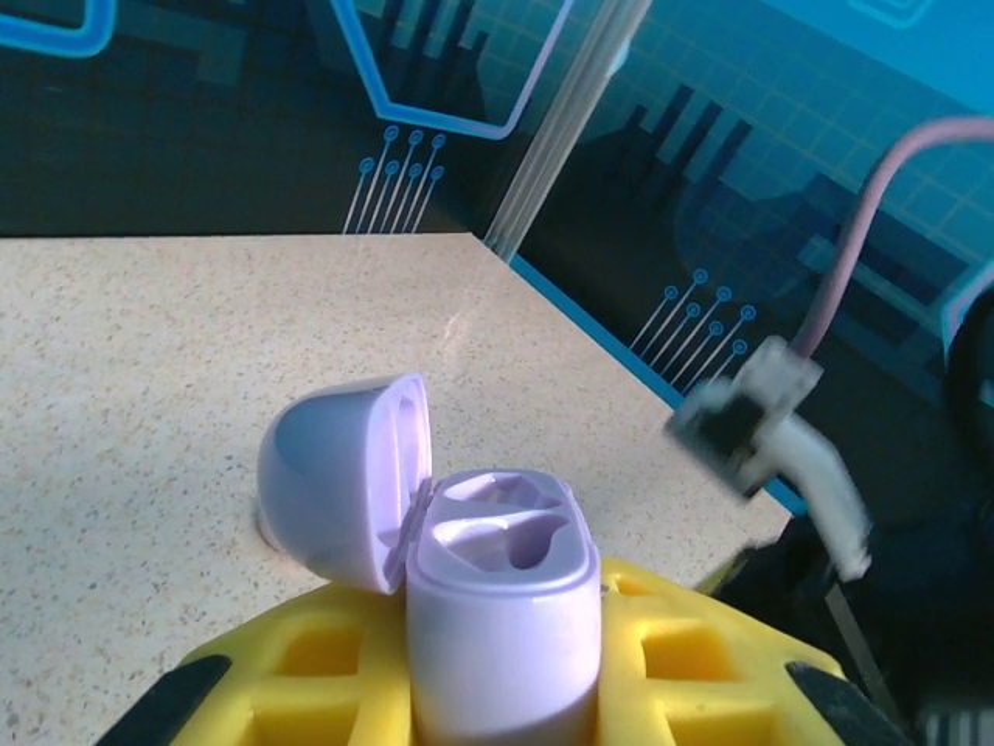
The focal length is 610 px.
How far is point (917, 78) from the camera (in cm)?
58.5
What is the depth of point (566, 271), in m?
0.87
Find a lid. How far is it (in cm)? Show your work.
Position in the image: (347, 451)
Endpoints: (344, 386), (344, 582)
Apparent size = 582 - 386 = 196 px
Physical size ≈ 2.1 cm
Depth = focal length · physical size / apparent size = 610 · 2.1 / 196 = 6.5 cm
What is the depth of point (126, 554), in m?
0.32
